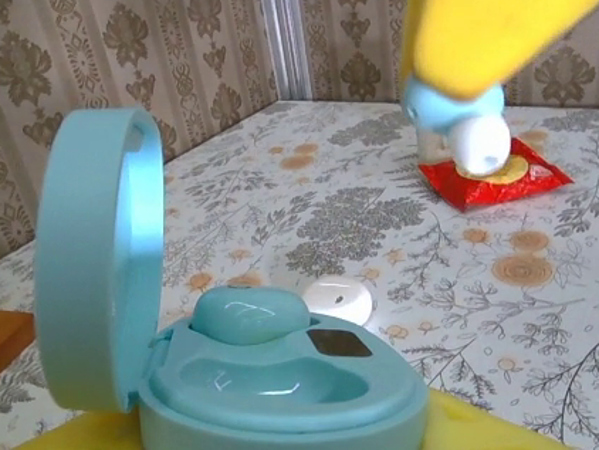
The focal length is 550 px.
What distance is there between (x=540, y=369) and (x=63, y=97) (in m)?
0.521

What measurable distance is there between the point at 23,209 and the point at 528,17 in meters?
0.567

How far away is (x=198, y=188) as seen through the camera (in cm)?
61.0

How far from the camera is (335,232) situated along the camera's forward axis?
480mm

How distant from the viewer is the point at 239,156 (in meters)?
0.678

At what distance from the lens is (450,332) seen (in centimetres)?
34.7

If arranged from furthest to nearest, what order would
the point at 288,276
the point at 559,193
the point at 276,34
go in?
the point at 276,34 > the point at 559,193 > the point at 288,276

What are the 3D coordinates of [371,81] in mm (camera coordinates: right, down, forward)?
(108, -217, 839)

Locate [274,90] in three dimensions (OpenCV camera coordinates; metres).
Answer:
(-0.041, -0.218, 0.893)

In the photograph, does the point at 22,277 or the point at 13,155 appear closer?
the point at 22,277

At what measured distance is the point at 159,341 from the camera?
0.084 metres

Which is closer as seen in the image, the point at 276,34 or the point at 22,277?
the point at 22,277

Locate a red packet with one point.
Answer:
(491, 175)

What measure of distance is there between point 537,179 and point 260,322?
1.448ft

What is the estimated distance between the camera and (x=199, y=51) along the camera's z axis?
74.1 cm

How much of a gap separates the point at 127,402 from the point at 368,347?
0.037 m

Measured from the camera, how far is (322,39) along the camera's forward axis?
0.850 m

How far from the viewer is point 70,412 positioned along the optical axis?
332 mm
